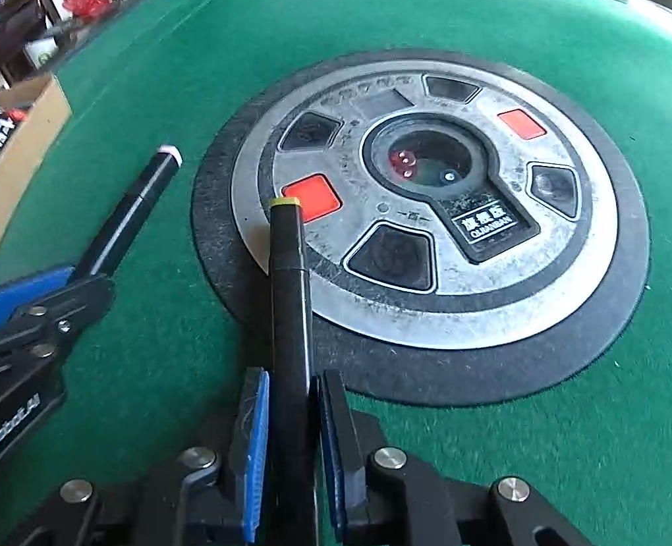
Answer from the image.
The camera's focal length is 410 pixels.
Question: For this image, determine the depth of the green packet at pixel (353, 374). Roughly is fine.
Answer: Can't see any green packet.

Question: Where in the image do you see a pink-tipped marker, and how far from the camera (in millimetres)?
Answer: (138, 201), 176 millimetres

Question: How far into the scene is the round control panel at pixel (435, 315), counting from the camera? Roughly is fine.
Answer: 145 millimetres.

